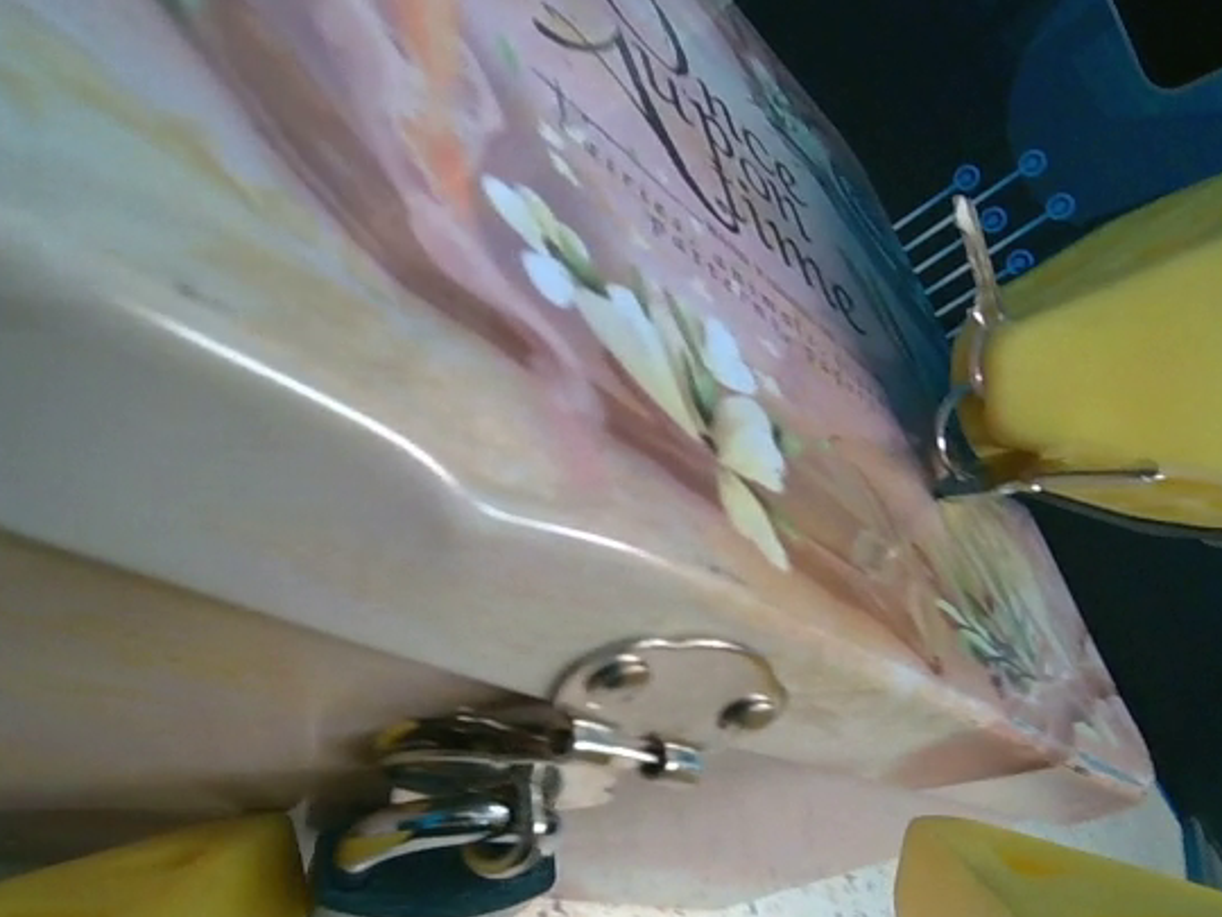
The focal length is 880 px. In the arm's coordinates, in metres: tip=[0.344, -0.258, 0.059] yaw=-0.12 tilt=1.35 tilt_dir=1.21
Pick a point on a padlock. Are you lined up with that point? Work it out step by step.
Padlock: at (433, 861)
Where the gripper would land if it went straight down: (597, 861)
Gap right in the image: about -0.017 m
Gap up in the image: about -0.004 m
Image right, in the arm's axes = (cos(yaw), sin(yaw)) = (cos(-0.12), sin(-0.12)) = (0.993, -0.120)
Image up, in the arm's axes = (-sin(yaw), cos(yaw)) = (0.120, 0.993)
Move = gap right * image right + gap up * image up = -0.017 * (0.993, -0.120) + (-0.004) * (0.120, 0.993) = (-0.017, -0.002) m
Target = tip + move = (0.344, -0.258) + (-0.017, -0.002) = (0.327, -0.260) m
Length of the move = sqrt((-0.017)^2 + (-0.002)^2) = 0.017 m
Lined up (within 0.02 m)? 0.017 < 0.02, so yes
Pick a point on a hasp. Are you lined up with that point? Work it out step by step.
Hasp: at (673, 675)
Where the gripper would land if it went straight down: (597, 861)
Gap right in the image: about -0.022 m (measured parallel to the ground, though from here the point appears right of the landing spot)
Gap up in the image: about -0.003 m
Image right, in the arm's axes = (cos(yaw), sin(yaw)) = (cos(-0.12), sin(-0.12)) = (0.993, -0.120)
Image up, in the arm's axes = (-sin(yaw), cos(yaw)) = (0.120, 0.993)
Move = gap right * image right + gap up * image up = -0.022 * (0.993, -0.120) + (-0.003) * (0.120, 0.993) = (-0.022, 0.000) m
Target = tip + move = (0.344, -0.258) + (-0.022, 0.000) = (0.322, -0.258) m
Length of the move = sqrt((-0.022)^2 + 0.000^2) = 0.022 m
Lined up (within 0.02 m)? 0.022 >= 0.02, so no
